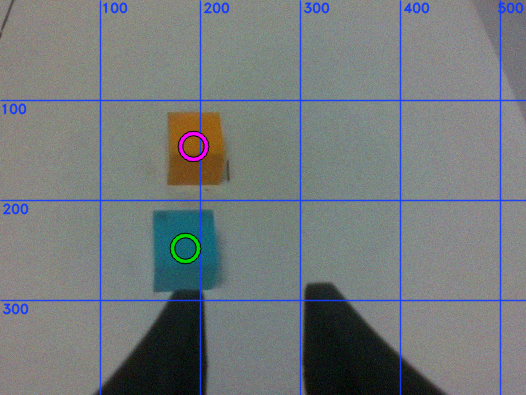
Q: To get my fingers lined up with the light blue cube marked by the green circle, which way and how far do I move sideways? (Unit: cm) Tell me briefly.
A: 2.5cm left, more or less.
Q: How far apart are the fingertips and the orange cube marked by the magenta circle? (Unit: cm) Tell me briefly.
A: I estimate 29.5cm.
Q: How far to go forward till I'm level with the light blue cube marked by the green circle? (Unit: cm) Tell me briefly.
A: Approximately 21.8cm.
